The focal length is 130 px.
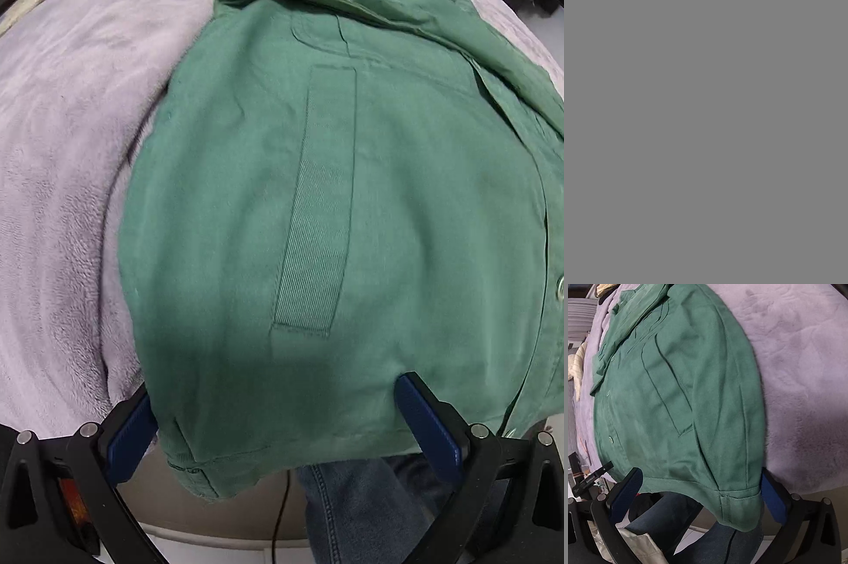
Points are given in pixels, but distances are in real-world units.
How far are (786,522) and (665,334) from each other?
18.9 cm

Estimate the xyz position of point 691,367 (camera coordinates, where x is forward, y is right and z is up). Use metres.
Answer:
(0.113, -0.014, 0.051)

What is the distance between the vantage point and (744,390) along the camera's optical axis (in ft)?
0.293

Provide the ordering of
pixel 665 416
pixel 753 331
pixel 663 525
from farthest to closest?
pixel 663 525 > pixel 665 416 > pixel 753 331

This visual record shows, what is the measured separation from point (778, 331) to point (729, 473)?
120 millimetres

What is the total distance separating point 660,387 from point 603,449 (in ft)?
1.119

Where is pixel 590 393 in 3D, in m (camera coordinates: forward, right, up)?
(0.362, -0.458, 0.132)

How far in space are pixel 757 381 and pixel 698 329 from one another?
0.071m

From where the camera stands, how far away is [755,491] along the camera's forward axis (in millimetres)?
96

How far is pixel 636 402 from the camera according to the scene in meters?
0.160

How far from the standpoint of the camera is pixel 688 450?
0.128 metres

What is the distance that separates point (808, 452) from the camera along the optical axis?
79 mm

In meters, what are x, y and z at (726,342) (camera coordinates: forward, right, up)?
(0.088, 0.015, 0.062)

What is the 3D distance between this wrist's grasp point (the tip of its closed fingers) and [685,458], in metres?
0.017

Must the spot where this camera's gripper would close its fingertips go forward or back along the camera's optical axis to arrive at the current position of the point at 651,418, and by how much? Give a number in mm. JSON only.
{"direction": "forward", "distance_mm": 26}

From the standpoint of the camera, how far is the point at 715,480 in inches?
4.41

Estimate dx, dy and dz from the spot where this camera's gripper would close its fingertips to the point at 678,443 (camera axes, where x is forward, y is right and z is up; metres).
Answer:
(0.010, -0.022, 0.023)

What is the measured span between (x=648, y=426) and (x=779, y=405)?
14.6 cm

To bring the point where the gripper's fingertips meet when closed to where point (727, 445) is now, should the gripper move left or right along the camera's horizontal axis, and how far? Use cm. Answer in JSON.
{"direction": "right", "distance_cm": 2.4}

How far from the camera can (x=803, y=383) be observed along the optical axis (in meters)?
0.071

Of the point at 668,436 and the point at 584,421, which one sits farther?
the point at 584,421

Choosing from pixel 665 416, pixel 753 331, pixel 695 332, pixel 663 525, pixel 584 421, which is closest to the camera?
pixel 753 331

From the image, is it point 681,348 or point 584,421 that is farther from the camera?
point 584,421

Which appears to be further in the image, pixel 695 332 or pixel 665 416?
pixel 665 416

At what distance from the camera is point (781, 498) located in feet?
0.207

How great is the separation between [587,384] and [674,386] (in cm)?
67.3

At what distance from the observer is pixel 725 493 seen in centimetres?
10.8
